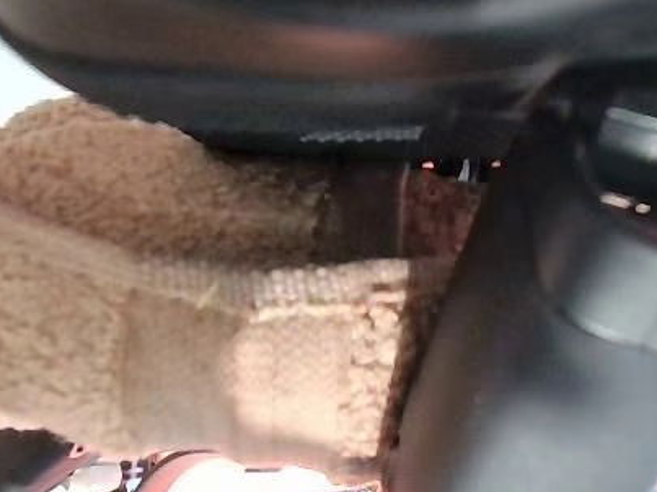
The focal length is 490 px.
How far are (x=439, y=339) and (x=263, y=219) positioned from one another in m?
0.036

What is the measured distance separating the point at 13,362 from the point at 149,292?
1.21 inches

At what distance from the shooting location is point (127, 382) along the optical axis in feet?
0.305

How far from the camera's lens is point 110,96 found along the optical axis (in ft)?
0.227

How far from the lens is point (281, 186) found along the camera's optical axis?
0.283 feet

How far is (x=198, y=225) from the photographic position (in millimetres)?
90

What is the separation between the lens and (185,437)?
0.306 ft

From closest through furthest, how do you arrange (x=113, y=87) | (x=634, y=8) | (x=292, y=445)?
1. (x=634, y=8)
2. (x=113, y=87)
3. (x=292, y=445)

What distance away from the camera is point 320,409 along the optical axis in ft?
0.271

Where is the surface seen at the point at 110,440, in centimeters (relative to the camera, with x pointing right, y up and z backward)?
(-4.0, -3.6, -9.6)

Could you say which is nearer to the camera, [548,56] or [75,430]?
[548,56]

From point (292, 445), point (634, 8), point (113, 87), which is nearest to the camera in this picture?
point (634, 8)

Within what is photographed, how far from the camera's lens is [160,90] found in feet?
0.220

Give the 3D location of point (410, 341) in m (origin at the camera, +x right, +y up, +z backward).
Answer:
(0.013, -0.015, -0.075)

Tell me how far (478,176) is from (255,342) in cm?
4.6

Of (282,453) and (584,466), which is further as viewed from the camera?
(282,453)

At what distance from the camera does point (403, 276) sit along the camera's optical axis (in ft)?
0.238

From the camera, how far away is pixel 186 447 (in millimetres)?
95

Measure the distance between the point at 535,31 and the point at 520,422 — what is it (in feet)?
0.158

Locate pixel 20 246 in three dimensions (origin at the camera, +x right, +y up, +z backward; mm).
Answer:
(-54, -1, -97)

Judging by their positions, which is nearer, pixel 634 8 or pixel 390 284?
pixel 634 8

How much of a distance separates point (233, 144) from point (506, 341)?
0.056 metres
